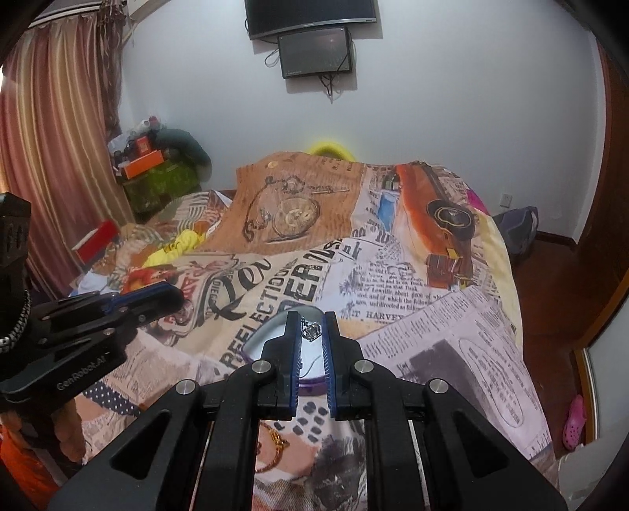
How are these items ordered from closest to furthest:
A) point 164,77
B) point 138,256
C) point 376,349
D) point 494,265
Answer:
point 376,349 → point 494,265 → point 138,256 → point 164,77

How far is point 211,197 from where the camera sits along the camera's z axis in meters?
1.042

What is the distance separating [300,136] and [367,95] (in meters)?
0.481

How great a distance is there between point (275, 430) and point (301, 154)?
81.1 cm

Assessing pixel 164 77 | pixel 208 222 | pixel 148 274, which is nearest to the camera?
pixel 148 274

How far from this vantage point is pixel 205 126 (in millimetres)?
1422

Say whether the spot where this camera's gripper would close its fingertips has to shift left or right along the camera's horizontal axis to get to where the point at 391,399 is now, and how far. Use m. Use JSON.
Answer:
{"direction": "right", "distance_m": 0.023}

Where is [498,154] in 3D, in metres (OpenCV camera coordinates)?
(1.155, -0.633, 1.016)

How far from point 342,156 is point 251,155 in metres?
0.614

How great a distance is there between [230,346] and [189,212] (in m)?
0.961

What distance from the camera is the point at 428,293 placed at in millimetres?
299

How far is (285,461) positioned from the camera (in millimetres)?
152

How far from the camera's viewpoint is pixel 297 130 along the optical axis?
132.8 centimetres

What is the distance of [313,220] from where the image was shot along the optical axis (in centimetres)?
59.0

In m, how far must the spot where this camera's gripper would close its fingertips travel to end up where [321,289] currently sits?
0.208

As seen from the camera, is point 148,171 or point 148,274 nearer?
point 148,274

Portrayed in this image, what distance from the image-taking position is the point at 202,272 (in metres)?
0.402

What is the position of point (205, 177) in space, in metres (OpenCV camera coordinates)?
(-0.780, -0.643, 1.701)

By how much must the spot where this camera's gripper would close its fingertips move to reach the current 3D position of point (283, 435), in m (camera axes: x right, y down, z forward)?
(-0.022, 0.123, 0.049)

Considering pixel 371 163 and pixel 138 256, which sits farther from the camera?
pixel 371 163

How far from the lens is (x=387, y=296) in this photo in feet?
1.006

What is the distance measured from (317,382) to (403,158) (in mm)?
1394

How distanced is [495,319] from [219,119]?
1.744 metres

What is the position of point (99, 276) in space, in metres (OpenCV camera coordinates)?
(-0.781, 0.063, 0.671)

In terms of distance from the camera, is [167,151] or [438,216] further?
[167,151]

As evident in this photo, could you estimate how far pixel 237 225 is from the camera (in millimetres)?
655

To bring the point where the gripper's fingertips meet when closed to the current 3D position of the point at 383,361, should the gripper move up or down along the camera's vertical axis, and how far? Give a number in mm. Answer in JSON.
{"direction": "down", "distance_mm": 71}
